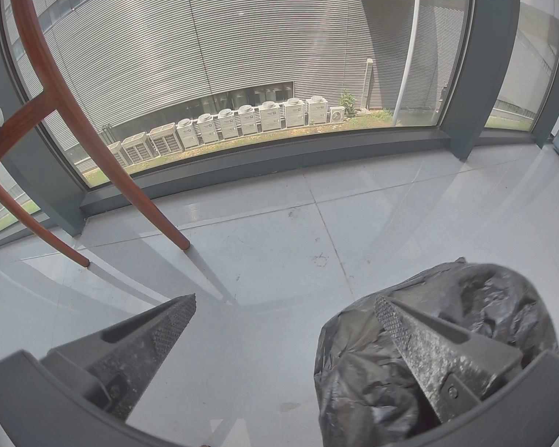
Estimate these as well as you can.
In the depth comparison of the surface at [285, 279] and the surface at [349, 90], the closer one is the surface at [285, 279].
Along the camera's viewing axis, the surface at [363, 149] is 54.7 centimeters out.
The depth of the surface at [233, 359] is 29.4 centimeters.
The distance separating the surface at [233, 359] and the surface at [363, 149] is roughly 64.0 centimeters.
In the real scene, the surface at [280, 349] and the surface at [349, 90] are separated by 67.4 centimeters, point to point.
From the lens, the surface at [322, 158] is about 54.9 centimeters away.
Between the surface at [322, 158] and the surface at [285, 279], the distance is 37.3 centimeters.
